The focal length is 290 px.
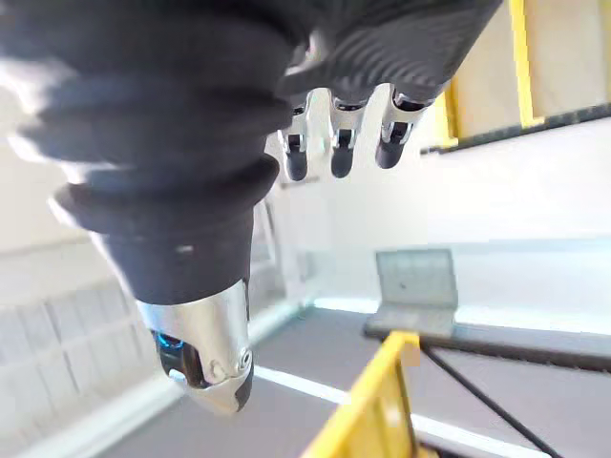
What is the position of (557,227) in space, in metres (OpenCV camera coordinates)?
(1.738, -0.079, 1.935)

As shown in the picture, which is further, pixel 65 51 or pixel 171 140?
pixel 171 140

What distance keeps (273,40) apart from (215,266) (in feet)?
0.27

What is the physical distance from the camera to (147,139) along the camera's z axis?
86mm

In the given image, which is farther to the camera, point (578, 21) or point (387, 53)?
point (578, 21)

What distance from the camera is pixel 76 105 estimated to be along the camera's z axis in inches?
3.09

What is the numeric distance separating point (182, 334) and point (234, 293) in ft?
0.10

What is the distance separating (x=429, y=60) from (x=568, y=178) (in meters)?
2.38

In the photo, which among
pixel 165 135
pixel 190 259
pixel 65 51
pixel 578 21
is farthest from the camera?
pixel 578 21

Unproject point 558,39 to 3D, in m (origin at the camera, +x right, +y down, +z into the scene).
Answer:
(1.256, -0.967, 1.360)

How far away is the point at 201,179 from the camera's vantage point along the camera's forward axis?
0.08m

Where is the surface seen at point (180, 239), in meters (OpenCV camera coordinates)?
(-0.044, 0.000, 0.109)

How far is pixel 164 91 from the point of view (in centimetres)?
8.1

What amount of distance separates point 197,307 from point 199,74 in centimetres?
9.0

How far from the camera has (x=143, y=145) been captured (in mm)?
85

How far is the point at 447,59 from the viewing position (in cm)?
10.5

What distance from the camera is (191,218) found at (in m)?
0.09

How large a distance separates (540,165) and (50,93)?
2.49m

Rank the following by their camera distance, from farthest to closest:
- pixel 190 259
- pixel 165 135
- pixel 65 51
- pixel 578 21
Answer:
pixel 578 21, pixel 190 259, pixel 165 135, pixel 65 51

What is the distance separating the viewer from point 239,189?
0.10 metres

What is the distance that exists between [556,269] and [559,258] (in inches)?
3.69

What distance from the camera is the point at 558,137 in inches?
69.93

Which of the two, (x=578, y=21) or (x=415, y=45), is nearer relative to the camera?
(x=415, y=45)
